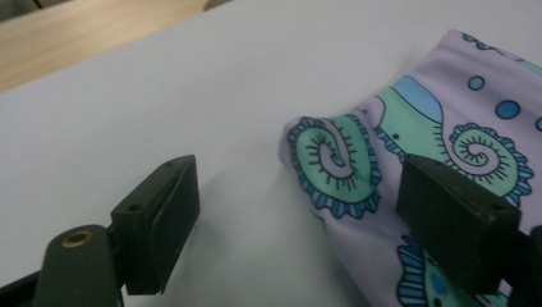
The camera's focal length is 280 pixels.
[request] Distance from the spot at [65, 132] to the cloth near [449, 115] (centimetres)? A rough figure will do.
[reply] 17
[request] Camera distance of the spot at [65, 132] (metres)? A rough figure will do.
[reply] 0.12
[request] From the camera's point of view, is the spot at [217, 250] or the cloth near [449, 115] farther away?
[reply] cloth near [449, 115]
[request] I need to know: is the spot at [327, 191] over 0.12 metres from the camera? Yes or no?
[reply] No.
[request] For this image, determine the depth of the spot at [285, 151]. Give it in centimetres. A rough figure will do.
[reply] 8
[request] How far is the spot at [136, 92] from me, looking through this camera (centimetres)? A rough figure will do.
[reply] 13
